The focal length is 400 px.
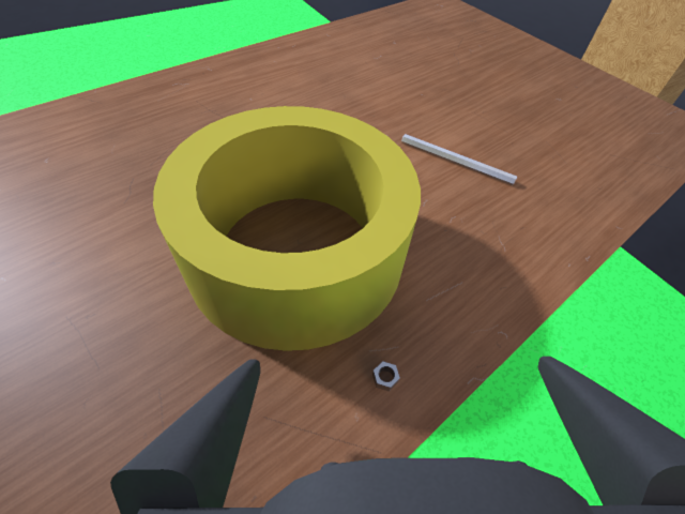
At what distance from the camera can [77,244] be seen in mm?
203

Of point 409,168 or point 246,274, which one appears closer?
point 246,274

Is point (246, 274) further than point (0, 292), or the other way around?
point (0, 292)

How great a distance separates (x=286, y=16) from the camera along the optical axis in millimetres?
369

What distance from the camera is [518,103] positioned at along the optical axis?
30.2 centimetres

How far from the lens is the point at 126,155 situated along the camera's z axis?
9.60 inches

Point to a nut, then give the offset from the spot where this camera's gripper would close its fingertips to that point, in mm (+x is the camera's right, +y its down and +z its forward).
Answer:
(390,369), offset (1, 11, 32)

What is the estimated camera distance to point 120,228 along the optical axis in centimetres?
21.0

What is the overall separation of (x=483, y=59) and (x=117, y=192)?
30.1 centimetres

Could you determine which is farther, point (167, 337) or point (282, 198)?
point (282, 198)

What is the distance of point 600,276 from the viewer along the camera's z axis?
0.674ft

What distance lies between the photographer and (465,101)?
0.300 meters

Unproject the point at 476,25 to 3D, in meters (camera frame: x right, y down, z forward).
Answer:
(0.130, -0.222, 0.382)

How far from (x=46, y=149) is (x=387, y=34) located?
27.7cm

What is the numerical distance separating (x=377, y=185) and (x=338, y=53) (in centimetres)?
20.4

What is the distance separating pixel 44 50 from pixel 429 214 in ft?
1.018

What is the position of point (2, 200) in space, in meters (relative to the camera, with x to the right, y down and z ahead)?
(-0.176, -0.029, 0.218)

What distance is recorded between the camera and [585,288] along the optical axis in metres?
0.201
